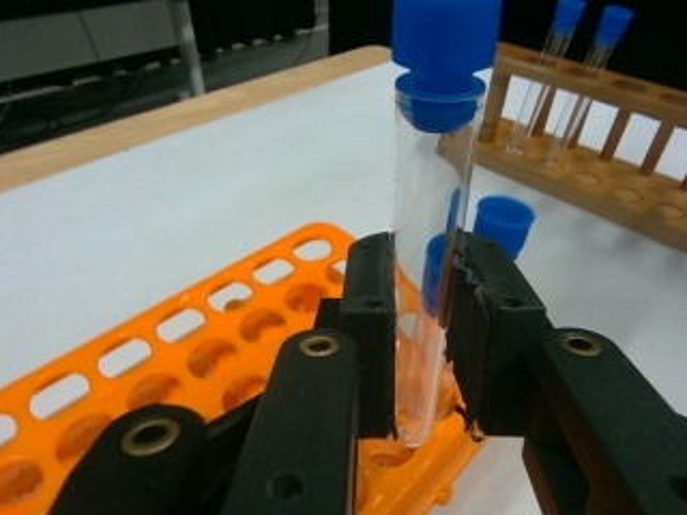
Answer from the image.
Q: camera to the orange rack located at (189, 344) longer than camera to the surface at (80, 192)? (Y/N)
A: N
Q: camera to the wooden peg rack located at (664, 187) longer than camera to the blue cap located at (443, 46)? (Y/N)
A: Y
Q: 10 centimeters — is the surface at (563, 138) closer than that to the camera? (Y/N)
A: N
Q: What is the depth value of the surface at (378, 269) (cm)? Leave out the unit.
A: 8.6
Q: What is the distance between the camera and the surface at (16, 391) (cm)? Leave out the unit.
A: 16.5
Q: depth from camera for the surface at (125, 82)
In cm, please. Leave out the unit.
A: 199.6
